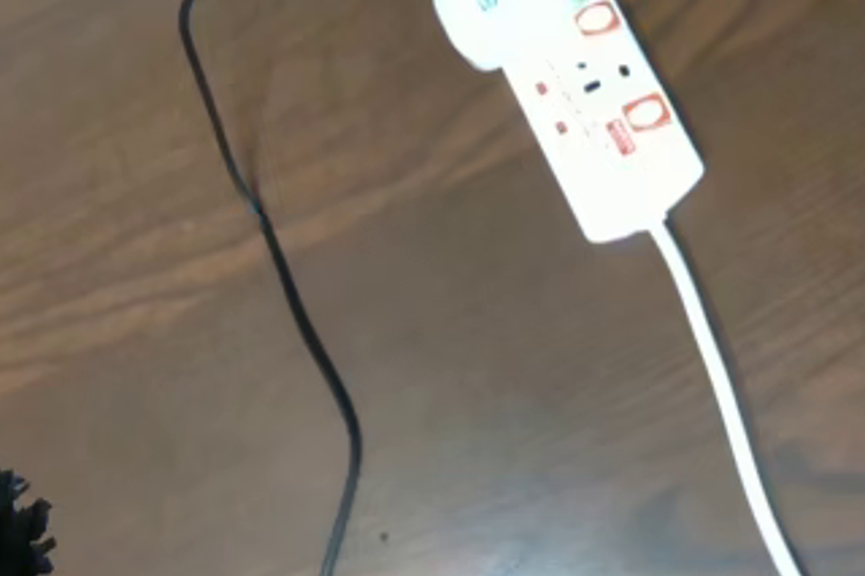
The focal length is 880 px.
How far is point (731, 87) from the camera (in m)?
0.44
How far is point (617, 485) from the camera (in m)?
0.42
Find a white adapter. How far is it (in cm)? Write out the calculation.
Location: (536, 28)
Edges: (509, 77), (623, 14)
Size in the image = √((623 - 509)² + (77 - 14)²) = 130 px
True size ≈ 6.4 cm
Depth = focal length · true size / size in the image = 880 · 6.4 / 130 = 43.3 cm
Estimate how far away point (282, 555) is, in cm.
46.1
